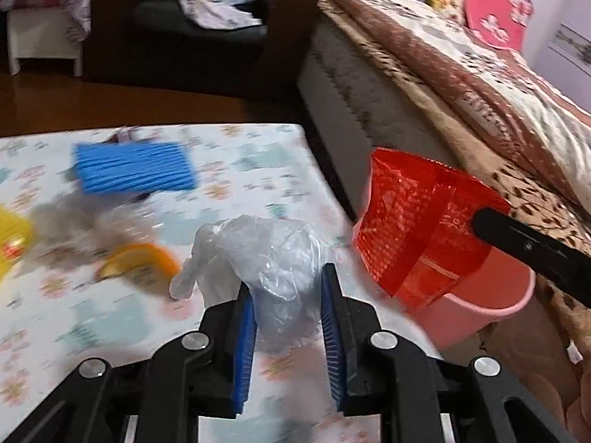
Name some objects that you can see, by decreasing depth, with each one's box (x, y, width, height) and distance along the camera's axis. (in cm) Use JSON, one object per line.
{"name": "pink trash bin", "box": [410, 248, 125, 100], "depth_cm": 34.1}
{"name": "blue cloth", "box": [74, 142, 123, 51], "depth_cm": 22.0}
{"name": "orange peel", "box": [96, 243, 85, 37], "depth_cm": 21.9}
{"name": "clear plastic bag", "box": [25, 192, 135, 73], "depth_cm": 20.2}
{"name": "clear plastic bag", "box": [170, 215, 159, 138], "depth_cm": 11.3}

